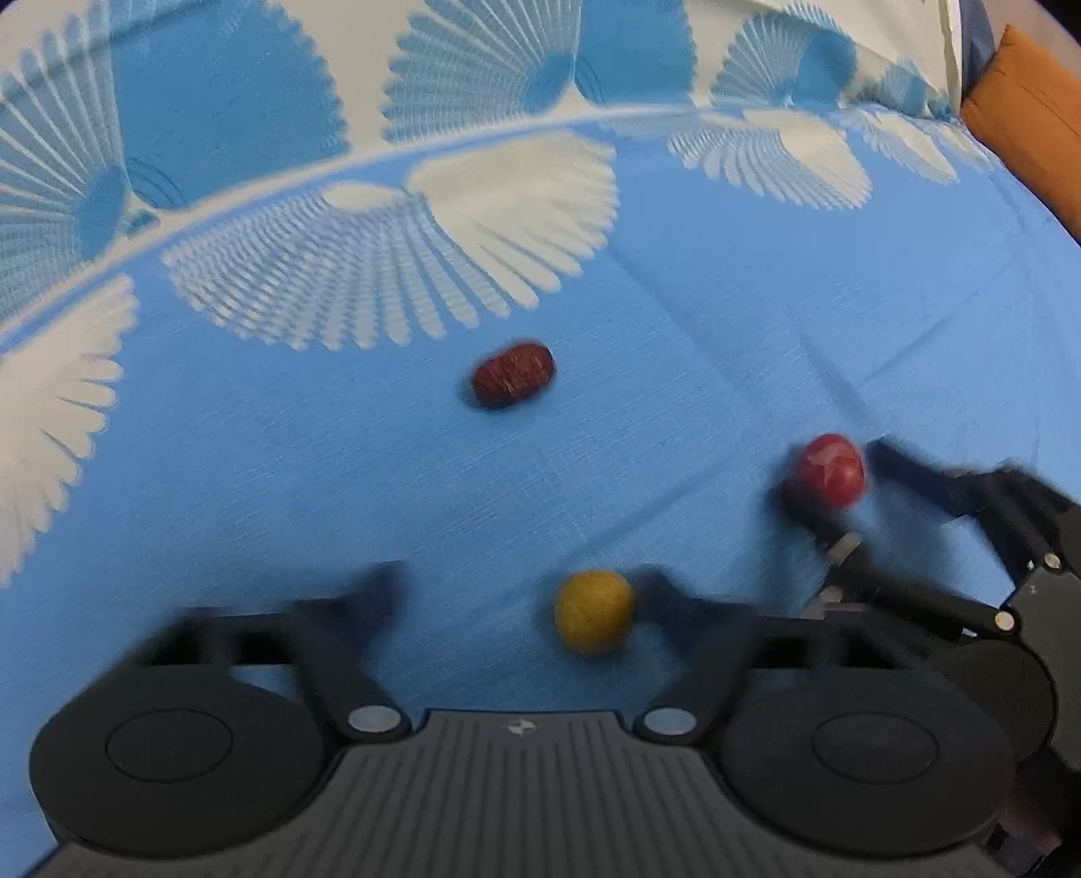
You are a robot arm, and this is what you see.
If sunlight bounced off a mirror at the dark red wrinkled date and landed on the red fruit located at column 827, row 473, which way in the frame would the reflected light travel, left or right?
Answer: Right
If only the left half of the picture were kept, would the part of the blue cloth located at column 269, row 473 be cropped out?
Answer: No
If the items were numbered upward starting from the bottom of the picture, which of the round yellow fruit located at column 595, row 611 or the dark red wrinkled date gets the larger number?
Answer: The dark red wrinkled date
